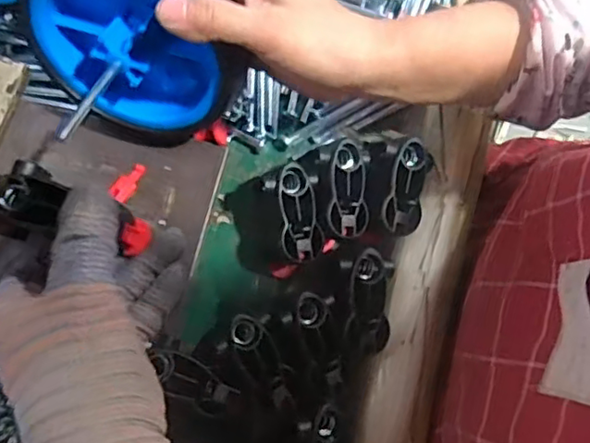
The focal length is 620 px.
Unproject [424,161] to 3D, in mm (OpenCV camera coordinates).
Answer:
(83, -39, 390)

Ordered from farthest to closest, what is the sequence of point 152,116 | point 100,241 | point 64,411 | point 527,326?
point 152,116
point 527,326
point 100,241
point 64,411

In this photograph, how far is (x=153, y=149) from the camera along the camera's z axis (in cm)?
43.1

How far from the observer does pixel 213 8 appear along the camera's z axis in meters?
0.312

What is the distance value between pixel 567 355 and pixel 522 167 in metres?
0.256

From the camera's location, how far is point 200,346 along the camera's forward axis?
16.52 inches

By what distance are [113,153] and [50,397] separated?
8.28 inches

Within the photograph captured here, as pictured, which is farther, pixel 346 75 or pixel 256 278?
pixel 256 278

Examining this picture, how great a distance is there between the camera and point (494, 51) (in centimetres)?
34.0

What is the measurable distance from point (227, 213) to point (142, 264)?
10.8cm

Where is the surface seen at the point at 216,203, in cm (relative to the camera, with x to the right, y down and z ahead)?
(-5.4, -1.3, 43.7)

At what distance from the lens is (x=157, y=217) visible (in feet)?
1.397

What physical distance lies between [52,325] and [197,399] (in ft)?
0.418

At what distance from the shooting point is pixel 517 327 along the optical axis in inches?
12.71

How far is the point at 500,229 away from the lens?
374 mm

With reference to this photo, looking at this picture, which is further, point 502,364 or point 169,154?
point 169,154

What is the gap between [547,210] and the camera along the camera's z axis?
0.323 m

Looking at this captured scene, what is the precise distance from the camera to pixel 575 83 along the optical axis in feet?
1.169

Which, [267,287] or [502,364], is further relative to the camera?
[267,287]

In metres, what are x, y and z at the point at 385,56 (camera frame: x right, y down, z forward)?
(0.049, -0.090, 0.329)

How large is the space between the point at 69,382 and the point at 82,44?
224 millimetres

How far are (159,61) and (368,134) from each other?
0.490ft

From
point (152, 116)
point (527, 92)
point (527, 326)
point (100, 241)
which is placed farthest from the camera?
point (152, 116)
